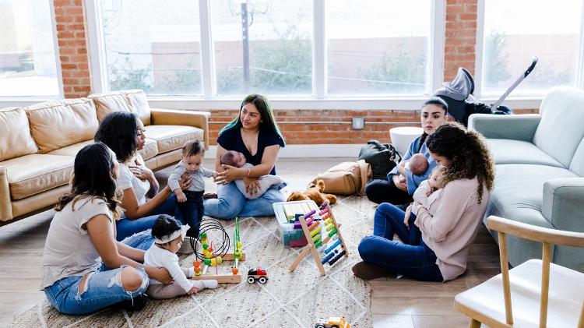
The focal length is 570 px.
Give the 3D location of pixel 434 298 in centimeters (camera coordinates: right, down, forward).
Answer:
(74, 70, 296)

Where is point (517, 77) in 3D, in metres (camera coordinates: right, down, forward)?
(2.39, -0.92, 6.05)

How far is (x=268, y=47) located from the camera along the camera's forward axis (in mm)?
6230

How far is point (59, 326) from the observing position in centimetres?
278

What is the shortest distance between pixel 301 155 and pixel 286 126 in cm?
36

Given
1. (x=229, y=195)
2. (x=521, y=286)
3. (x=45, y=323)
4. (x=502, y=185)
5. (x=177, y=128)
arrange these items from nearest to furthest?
(x=521, y=286) → (x=45, y=323) → (x=502, y=185) → (x=229, y=195) → (x=177, y=128)

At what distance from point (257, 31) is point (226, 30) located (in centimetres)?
34

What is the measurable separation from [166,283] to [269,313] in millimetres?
583

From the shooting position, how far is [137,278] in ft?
9.09

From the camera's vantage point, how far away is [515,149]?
4.23 meters

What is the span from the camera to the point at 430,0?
5.96m

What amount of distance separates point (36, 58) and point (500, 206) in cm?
546

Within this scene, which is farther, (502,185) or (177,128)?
(177,128)

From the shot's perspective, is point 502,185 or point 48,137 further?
point 48,137

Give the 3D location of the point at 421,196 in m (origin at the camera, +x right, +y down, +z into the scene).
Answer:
(0.70, 0.18, 3.09)

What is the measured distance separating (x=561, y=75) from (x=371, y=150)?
2.51 metres

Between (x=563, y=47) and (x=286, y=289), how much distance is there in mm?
4489

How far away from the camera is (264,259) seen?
11.5 ft

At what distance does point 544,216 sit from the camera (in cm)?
290

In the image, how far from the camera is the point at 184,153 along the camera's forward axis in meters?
3.62

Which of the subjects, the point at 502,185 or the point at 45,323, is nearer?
the point at 45,323

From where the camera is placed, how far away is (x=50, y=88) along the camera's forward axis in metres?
6.54

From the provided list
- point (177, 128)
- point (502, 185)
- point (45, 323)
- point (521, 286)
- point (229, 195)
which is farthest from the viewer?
point (177, 128)
